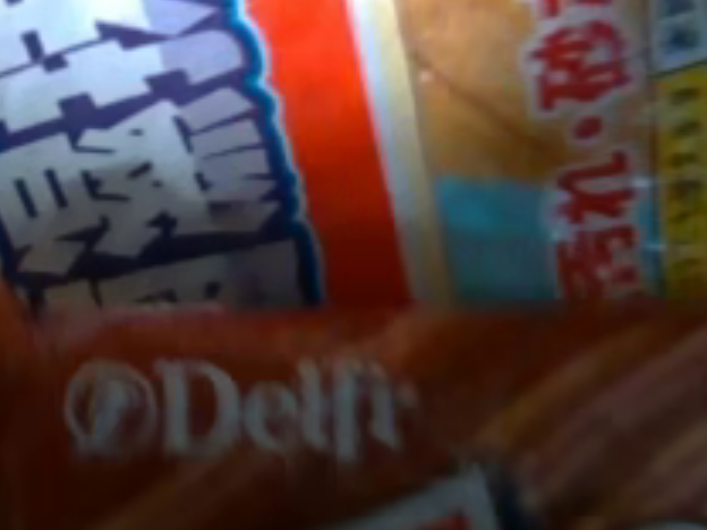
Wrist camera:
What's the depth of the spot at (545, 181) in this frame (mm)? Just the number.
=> 95
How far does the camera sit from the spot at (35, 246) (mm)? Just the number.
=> 89
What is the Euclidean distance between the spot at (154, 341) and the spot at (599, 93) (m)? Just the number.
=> 0.041
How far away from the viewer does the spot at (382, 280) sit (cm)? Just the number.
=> 9.7
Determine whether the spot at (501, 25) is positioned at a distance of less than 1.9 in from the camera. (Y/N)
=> N
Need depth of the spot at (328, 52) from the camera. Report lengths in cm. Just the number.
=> 8.6
